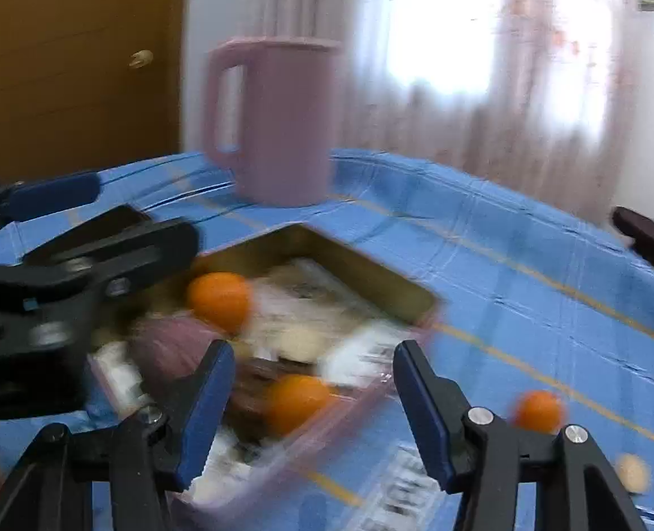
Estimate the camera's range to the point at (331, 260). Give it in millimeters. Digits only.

288

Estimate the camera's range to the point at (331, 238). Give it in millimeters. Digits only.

280

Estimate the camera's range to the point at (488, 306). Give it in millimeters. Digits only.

294

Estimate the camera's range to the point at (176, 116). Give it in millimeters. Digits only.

932

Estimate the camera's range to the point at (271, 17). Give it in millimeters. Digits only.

769

